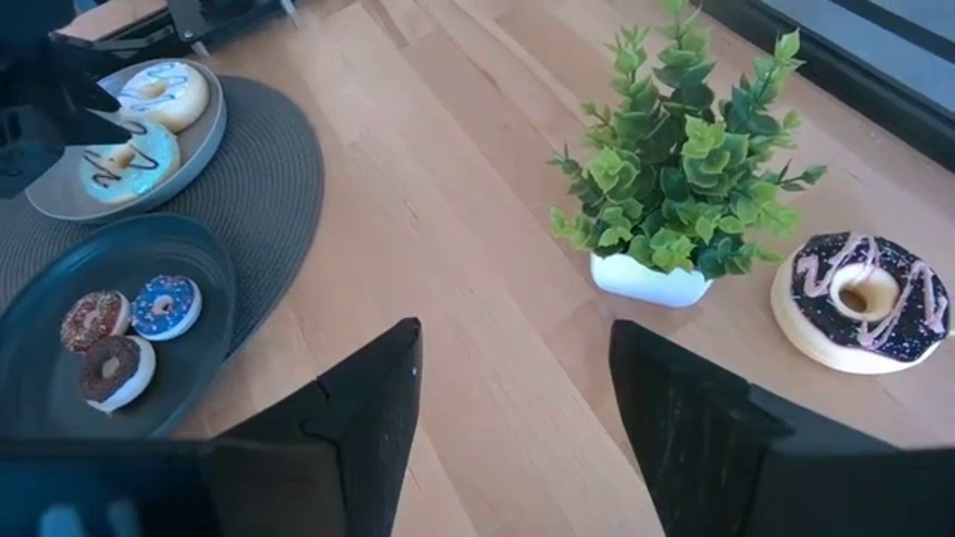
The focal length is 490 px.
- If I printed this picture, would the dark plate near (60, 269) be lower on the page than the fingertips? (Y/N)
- N.
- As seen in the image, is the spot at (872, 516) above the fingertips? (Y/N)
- N.
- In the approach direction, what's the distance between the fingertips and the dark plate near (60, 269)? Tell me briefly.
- It's 24.9 centimeters.
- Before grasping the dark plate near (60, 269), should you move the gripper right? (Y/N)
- N
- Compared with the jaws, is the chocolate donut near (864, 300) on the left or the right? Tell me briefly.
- The chocolate donut near (864, 300)? right.
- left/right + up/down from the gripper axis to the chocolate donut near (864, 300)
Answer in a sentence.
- It's 20.4 centimeters right and 5.5 centimeters down in the gripper's frame.
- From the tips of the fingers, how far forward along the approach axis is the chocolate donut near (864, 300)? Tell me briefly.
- I'd say 14.8 centimeters.
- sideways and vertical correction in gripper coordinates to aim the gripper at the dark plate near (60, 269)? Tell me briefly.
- The gripper should go 33.2 centimeters left and 7.6 centimeters down.
